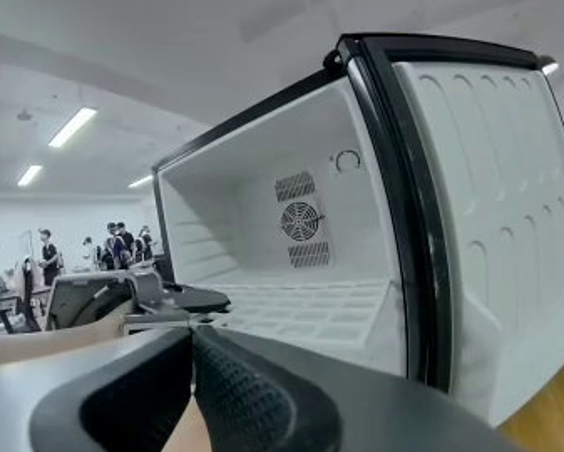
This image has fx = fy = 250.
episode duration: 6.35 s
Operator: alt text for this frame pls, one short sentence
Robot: A wrist-camera view of a gripper in front of an open, white-lined appliance, with people in the background.
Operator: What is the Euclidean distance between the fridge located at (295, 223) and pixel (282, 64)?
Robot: 3.63 metres
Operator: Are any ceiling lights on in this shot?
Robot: Yes, several ceiling lights are lit.
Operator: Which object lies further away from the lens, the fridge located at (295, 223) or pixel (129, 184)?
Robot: Pixel (129, 184)
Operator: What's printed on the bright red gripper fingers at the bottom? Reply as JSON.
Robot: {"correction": "The gripper fingers at the bottom are black, not bright red, and no print is visible on them."}
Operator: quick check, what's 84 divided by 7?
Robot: 84 divided by 7 is 12.
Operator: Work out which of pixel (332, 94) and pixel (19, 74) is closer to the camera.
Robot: Pixel (332, 94)
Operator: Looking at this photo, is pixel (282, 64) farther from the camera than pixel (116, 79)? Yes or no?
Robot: Yes
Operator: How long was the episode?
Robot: The episode lasted 6.35 s.
